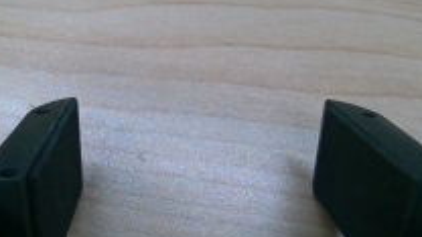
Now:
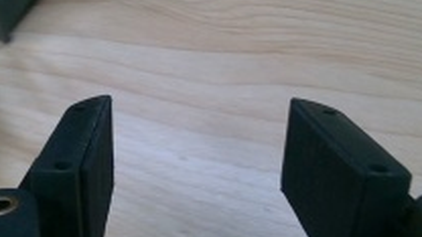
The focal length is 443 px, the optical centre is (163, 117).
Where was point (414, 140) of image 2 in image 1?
[324, 54]
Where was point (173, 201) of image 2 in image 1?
hidden
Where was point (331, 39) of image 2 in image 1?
out of view
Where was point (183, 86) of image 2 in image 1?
[34, 17]
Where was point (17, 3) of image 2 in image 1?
out of view
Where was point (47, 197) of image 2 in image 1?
on the gripper
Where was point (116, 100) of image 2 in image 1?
out of view
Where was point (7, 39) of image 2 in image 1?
out of view
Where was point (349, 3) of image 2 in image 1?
out of view
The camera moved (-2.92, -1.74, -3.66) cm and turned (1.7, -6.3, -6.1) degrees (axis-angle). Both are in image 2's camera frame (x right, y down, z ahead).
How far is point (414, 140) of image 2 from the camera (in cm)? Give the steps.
In image 1: (324, 54)
Lens distortion: small
With the camera's turn undone = (324, 54) rotated by (-1.7, 6.3, 6.1) degrees = (386, 86)
Disparity in y = 86 - 140 = -54 px
Pixels from centre = 86 - 117 = -31 px
Depth = (focal length * move down - pixels from centre * move ahead) / disparity = (443 * (-1.74) - (-31) * (-3.66)) / (-54) = (-770.82 - 113.46) / (-54) = -884.28 / (-54) = 16.4 cm
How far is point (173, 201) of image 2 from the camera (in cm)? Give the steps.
In image 1: hidden, so can't triangulate
Depth ~ 15.2 cm
